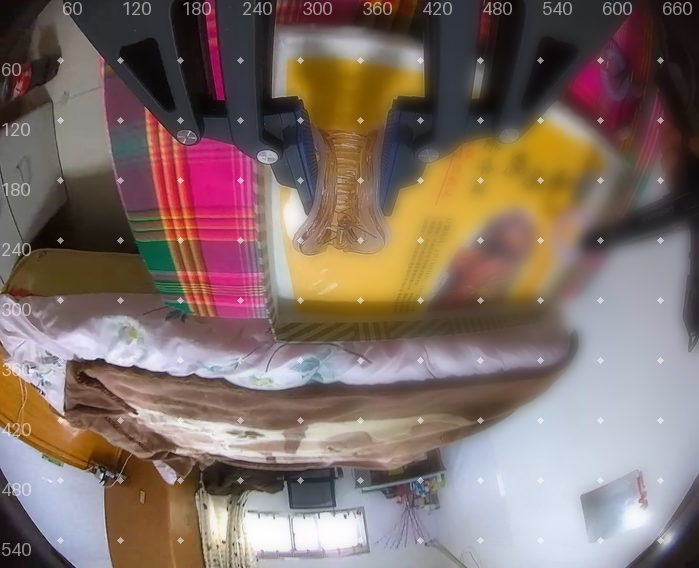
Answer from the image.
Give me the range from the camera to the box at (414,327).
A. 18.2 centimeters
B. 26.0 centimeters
B
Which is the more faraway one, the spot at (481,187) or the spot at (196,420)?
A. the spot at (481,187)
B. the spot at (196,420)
B
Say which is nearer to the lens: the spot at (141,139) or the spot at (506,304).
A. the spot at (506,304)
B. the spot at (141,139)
B
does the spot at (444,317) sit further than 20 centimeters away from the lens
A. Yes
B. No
A
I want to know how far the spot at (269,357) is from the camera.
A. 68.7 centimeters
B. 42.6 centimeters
B
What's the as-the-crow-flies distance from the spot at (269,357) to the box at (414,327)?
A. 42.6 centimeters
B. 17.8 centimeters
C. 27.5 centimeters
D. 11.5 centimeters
C
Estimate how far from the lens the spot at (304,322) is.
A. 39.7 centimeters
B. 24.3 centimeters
B
